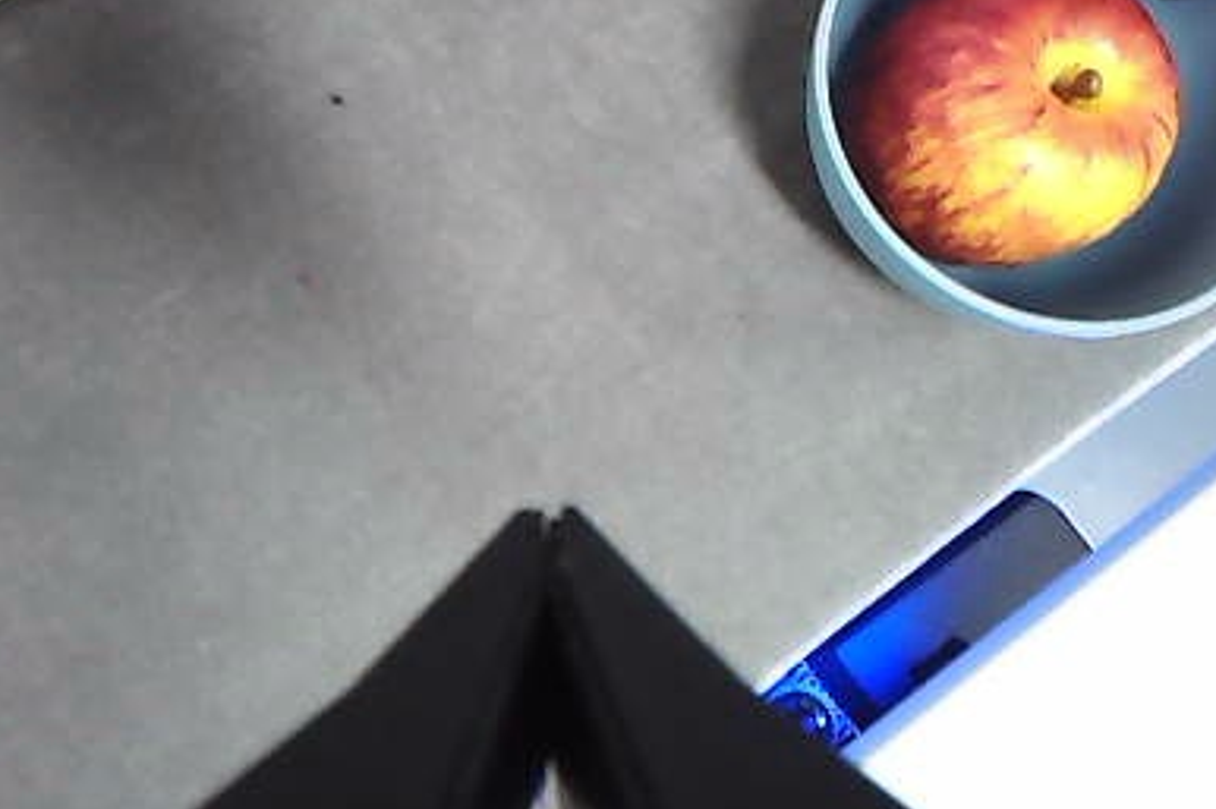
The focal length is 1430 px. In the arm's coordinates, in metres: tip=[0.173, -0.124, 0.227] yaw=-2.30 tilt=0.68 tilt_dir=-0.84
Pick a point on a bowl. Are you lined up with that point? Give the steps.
Bowl: pixel (1204, 231)
Where the gripper would land if lowered straight down: (464, 663)
Gap right in the image ≈ 0.183 m
Gap up in the image ≈ 0.104 m
Image right, in the arm's axes = (cos(yaw), sin(yaw)) = (cos(-2.30), sin(-2.30)) = (-0.666, -0.746)
Image up, in the arm's axes = (-sin(yaw), cos(yaw)) = (0.746, -0.666)
Move = gap right × image right + gap up × image up = 0.183 × (-0.666, -0.746) + 0.104 × (0.746, -0.666) = (-0.044, -0.206) m
Goal = tip + move = (0.173, -0.124) + (-0.044, -0.206) = (0.129, -0.330) m
Length of the move = √((-0.044)² + (-0.206)²) = 0.211 m
Lined up (within 0.02 m)? 0.211 ≥ 0.02, so no
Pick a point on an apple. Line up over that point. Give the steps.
Apple: pixel (1009, 114)
Where the gripper would land if lowered straight down: (464, 663)
Gap right in the image ≈ 0.123 m
Gap up in the image ≈ 0.121 m
Image right, in the arm's axes = (cos(yaw), sin(yaw)) = (cos(-2.30), sin(-2.30)) = (-0.666, -0.746)
Image up, in the arm's axes = (-sin(yaw), cos(yaw)) = (0.746, -0.666)
Move = gap right × image right + gap up × image up = 0.123 × (-0.666, -0.746) + 0.121 × (0.746, -0.666) = (0.008, -0.172) m
Goal = tip + move = (0.173, -0.124) + (0.008, -0.172) = (0.181, -0.296) m
Length of the move = √(0.008² + (-0.172)²) = 0.172 m
Lined up to begin with (within 0.02 m)? 0.172 ≥ 0.02, so no
